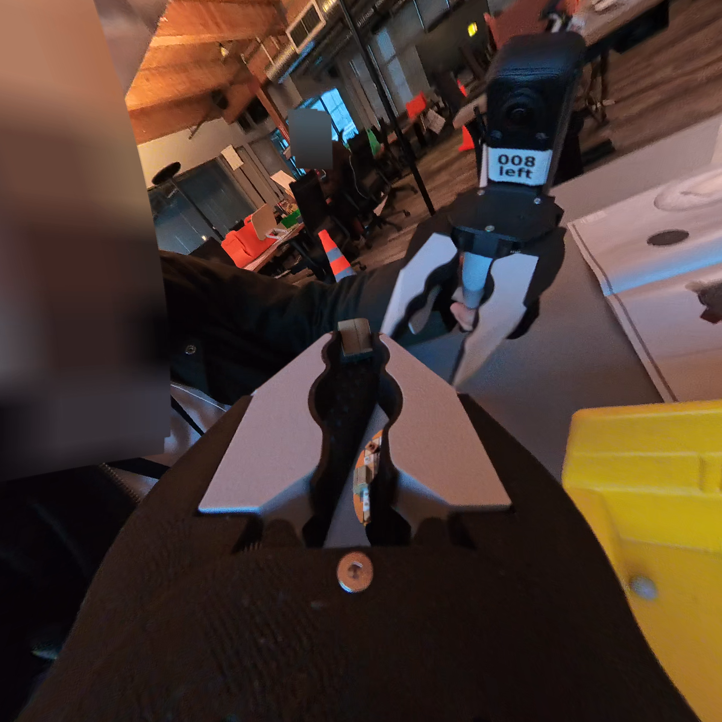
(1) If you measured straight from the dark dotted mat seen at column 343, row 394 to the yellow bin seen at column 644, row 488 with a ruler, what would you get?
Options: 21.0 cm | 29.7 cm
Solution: 29.7 cm
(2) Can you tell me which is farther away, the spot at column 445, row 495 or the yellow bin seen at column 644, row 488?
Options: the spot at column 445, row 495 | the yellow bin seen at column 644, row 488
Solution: the yellow bin seen at column 644, row 488
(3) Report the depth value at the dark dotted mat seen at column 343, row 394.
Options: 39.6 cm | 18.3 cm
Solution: 39.6 cm
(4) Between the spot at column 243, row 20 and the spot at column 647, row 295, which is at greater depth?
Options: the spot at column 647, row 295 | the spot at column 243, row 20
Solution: the spot at column 243, row 20
